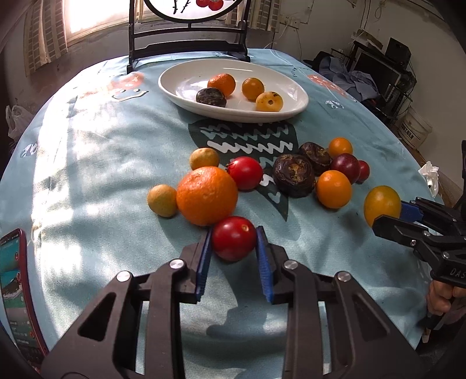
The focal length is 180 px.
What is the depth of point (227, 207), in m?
0.12
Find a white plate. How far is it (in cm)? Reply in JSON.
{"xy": [182, 82], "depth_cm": 28.5}
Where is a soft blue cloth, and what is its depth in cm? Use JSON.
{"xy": [81, 171], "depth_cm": 15.0}
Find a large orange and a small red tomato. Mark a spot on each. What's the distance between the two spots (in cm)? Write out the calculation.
Large orange: pixel (207, 192), depth: about 11.6 cm
Small red tomato: pixel (233, 236), depth: about 10.5 cm
Offset in the image plane: about 3.1 cm
Depth offset = 11.6 - 10.5 = 1.1 cm
Total distance = sqrt(offset in the image plane^2 + depth offset^2) = sqrt(3.1^2 + 1.1^2) = 3.3 cm
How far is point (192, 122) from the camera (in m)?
0.22
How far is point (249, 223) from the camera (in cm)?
11.3
